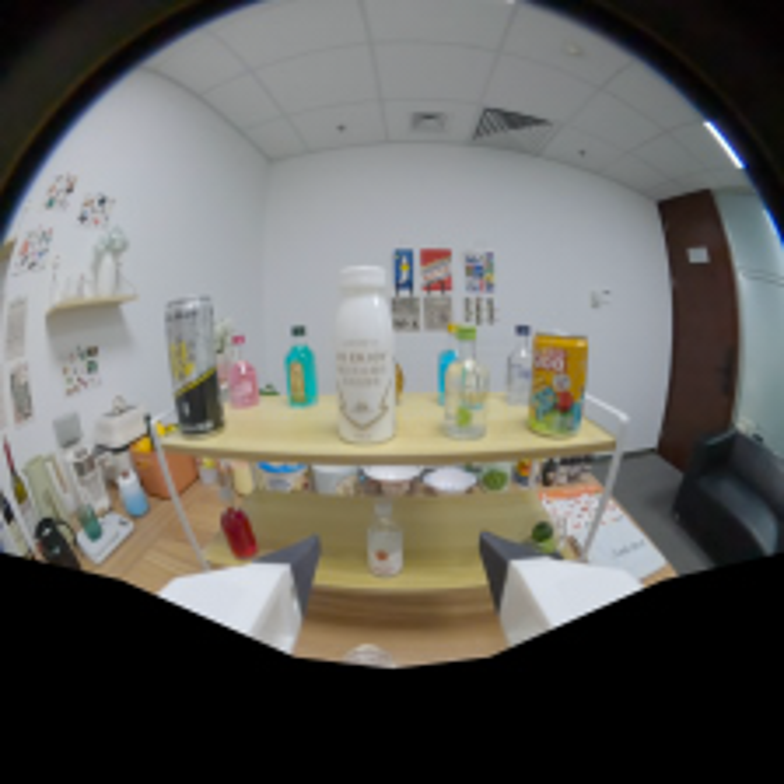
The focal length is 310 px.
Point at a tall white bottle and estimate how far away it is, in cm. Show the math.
Location: (365, 355)
Edge pixels: (364, 267), (364, 442)
Span in the image = 442 - 267 = 175 px
True span ≈ 14.6 cm
Depth = focal length · true span / span in the image = 310 · 14.6 / 175 = 25.9 cm
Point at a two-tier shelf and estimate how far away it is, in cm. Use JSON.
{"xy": [421, 442], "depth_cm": 26.2}
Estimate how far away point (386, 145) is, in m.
1.710
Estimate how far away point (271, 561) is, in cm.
9.3
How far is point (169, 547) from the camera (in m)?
0.475
